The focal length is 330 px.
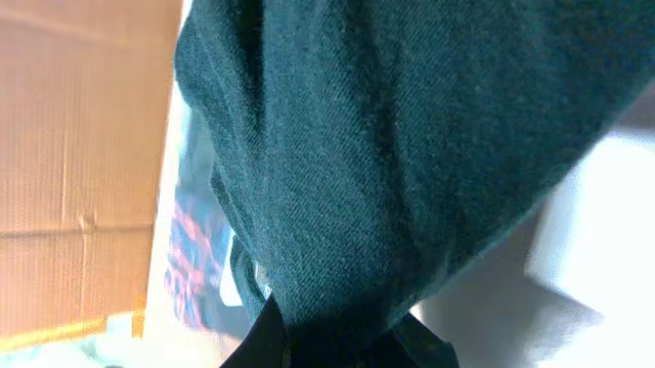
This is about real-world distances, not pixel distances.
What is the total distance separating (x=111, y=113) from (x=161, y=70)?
0.136 meters

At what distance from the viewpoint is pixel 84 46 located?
0.617 meters

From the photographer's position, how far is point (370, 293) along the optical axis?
70 millimetres

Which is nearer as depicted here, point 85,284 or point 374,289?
point 374,289

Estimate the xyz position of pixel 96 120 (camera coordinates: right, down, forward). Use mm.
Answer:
(-457, -126, 660)

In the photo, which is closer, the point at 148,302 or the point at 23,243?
the point at 23,243

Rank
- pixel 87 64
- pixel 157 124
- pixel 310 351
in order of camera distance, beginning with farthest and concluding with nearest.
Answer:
pixel 157 124 > pixel 87 64 > pixel 310 351

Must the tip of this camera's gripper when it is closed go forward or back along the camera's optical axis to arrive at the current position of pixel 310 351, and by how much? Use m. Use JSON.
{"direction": "back", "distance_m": 0.033}

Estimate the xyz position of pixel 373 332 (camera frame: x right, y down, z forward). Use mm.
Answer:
(10, 31, 69)

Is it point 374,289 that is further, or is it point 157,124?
point 157,124

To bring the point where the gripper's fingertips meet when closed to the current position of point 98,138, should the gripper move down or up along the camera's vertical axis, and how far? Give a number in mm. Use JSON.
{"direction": "up", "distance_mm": 125}

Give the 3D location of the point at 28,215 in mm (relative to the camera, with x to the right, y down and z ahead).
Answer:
(-576, 63, 639)

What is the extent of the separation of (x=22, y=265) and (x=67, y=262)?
0.230 ft

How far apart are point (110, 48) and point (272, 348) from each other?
2.510 feet

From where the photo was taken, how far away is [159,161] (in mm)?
744

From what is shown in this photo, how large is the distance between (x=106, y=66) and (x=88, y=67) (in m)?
0.031

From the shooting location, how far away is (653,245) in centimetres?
13.2

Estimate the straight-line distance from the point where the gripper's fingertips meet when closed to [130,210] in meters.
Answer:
0.780

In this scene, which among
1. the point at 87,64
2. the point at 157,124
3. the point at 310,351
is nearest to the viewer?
the point at 310,351

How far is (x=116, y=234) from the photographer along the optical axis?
29.09 inches

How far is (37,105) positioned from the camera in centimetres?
60.4

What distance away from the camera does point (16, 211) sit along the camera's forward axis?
0.628 m

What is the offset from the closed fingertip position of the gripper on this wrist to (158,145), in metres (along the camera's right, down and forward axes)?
(-0.369, -0.117, 0.639)

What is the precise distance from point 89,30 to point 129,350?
73.5 centimetres

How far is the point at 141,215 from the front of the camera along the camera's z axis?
757 mm

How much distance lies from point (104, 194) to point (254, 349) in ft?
2.593

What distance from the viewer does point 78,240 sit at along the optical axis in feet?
2.296
